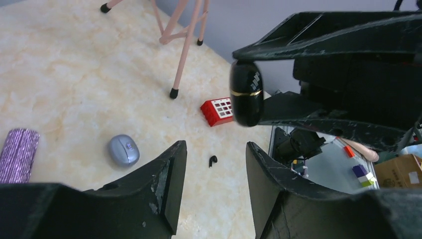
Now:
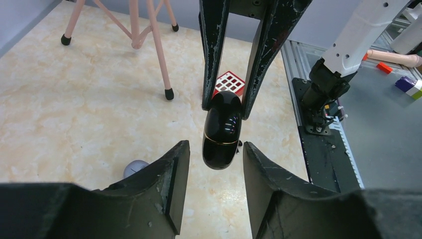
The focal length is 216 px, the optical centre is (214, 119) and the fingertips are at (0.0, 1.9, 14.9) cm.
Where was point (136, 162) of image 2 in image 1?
[124, 136]
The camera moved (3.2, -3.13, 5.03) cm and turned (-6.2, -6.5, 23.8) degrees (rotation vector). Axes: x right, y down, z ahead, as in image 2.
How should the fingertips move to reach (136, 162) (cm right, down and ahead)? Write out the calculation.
Match in image 1: (124, 136)
Lens distortion: small
Without the rotation = (124, 136) rotated by (6.2, 6.5, -23.8) degrees = (161, 141)
Shift in x = 161 - 136 = 25 px
Pixels from centre = 161 - 214 = -53 px
Depth = (focal length * move right - pixels from centre * move ahead) / shift = (216 * 3.2 - (-53) * 5.03) / 25 = (691.2 - (-266.59)) / 25 = 957.79 / 25 = 38.3 cm
Right of the camera = (x - centre x) * depth / focal length = (136 - 214) * 38.3 / 216 = -13.8 cm
Down from the camera = (y - centre y) * depth / focal length = (162 - 119) * 38.3 / 216 = 7.6 cm
From the fingertips = (right, down, depth) - fingertips = (-13.8, 7.6, 38.3) - (0.0, 1.9, 14.9) = (-13.8, 5.7, 23.4) cm
Between the fingers? no
